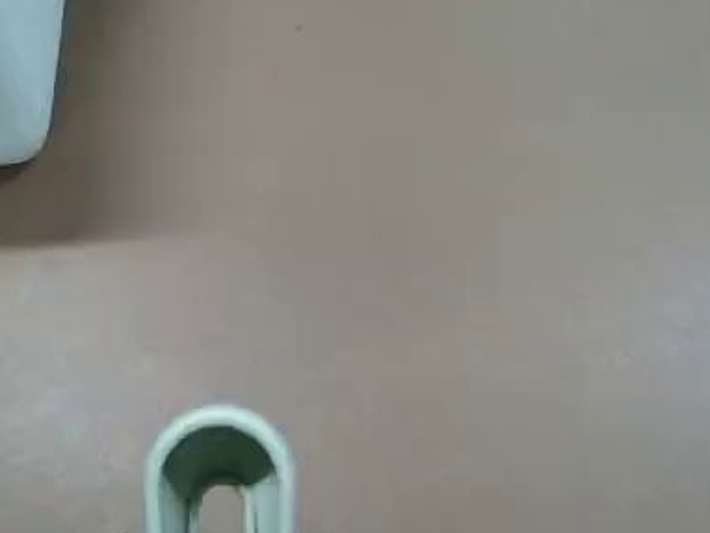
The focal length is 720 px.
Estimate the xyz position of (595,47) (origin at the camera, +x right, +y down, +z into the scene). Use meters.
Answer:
(0.110, -0.100, 0.362)

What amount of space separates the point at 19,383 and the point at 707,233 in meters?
0.28

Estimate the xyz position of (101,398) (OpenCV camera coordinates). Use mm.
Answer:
(-93, 48, 253)

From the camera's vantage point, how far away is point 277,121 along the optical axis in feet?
1.06

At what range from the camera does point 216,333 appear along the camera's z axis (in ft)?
0.89

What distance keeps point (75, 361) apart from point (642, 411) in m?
0.21

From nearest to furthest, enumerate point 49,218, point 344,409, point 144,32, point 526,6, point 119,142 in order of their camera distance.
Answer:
point 344,409 → point 49,218 → point 119,142 → point 144,32 → point 526,6

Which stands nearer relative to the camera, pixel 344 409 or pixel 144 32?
pixel 344 409

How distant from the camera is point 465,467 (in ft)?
0.85

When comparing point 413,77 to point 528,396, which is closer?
point 528,396

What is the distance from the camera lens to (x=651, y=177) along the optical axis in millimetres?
329

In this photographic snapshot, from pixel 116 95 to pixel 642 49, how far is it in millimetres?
243

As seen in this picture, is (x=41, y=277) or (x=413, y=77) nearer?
(x=41, y=277)

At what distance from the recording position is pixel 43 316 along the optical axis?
0.27m

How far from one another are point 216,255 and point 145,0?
14.3 cm

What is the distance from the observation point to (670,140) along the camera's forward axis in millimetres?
340

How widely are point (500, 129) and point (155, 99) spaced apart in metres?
0.15

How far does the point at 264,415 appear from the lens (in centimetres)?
25.8

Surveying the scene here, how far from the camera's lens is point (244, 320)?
275 mm

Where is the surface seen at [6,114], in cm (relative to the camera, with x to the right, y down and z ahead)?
(-13.1, -5.8, 26.5)

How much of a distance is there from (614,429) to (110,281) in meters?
0.20

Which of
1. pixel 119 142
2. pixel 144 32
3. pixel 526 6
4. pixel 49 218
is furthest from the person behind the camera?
pixel 526 6

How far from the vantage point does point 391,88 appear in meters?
0.34
